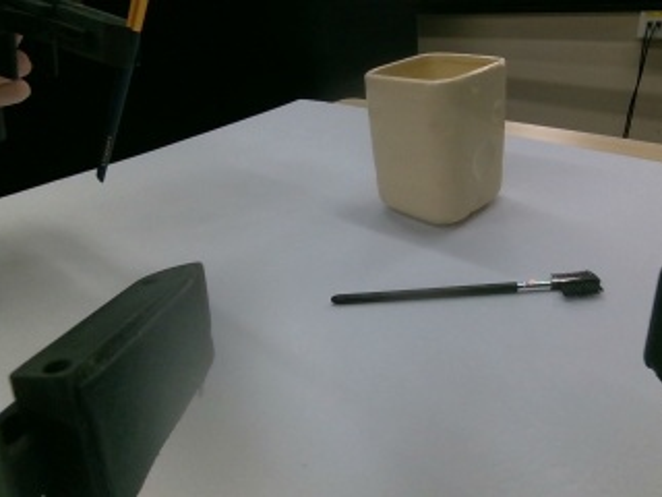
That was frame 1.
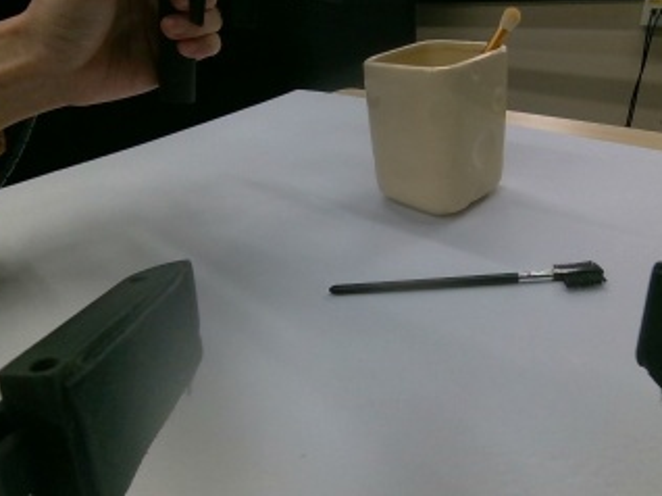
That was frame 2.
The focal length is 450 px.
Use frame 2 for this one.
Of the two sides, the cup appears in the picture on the right.
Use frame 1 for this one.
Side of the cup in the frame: right.
